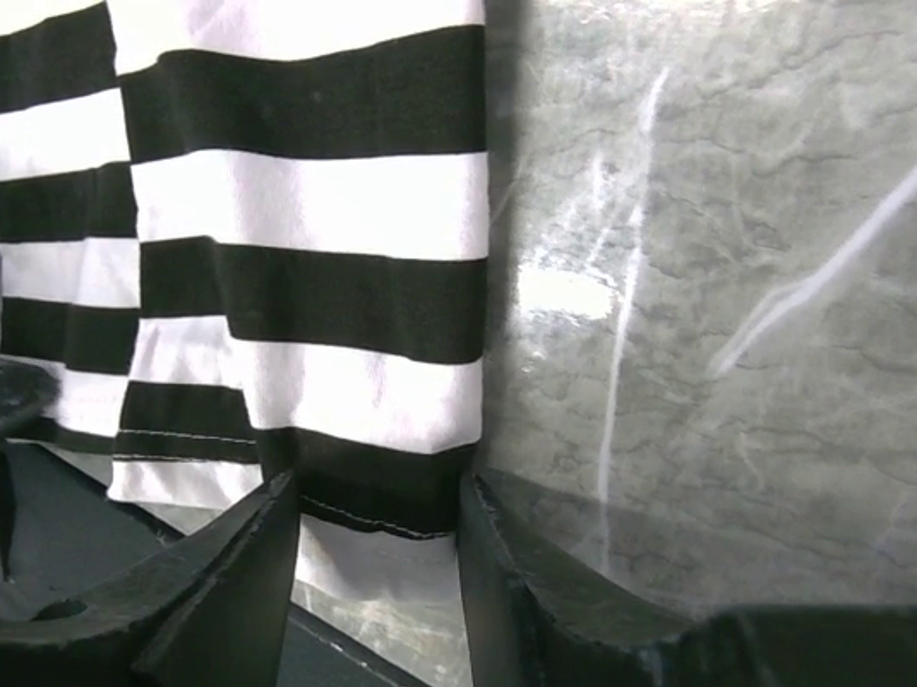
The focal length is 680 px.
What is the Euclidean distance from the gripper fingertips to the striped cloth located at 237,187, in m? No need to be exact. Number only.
0.07

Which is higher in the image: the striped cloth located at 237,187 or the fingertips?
the striped cloth located at 237,187

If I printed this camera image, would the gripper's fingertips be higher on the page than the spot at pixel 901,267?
no

